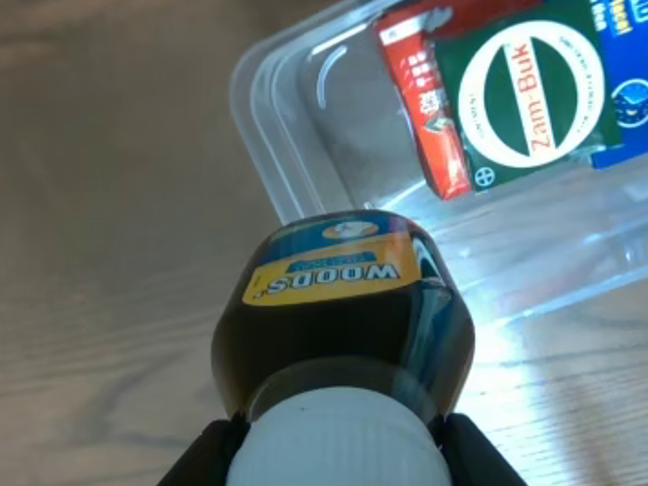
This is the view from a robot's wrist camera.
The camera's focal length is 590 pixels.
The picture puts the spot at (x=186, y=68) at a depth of 293 millimetres.
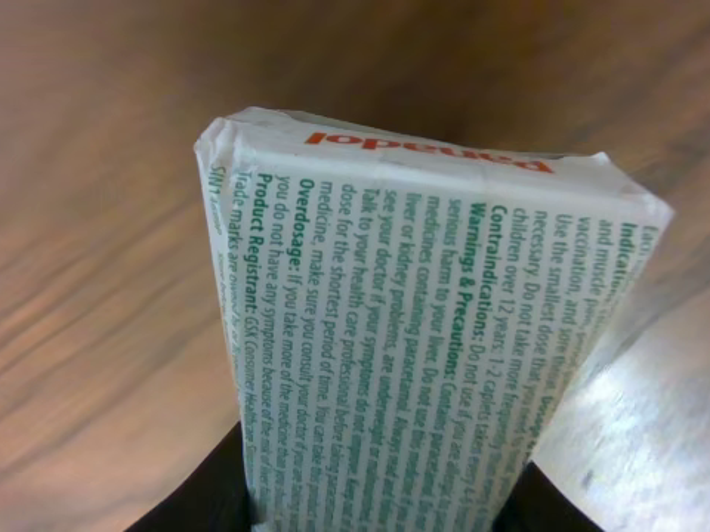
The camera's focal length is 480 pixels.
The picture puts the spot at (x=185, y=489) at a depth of 61 millimetres.
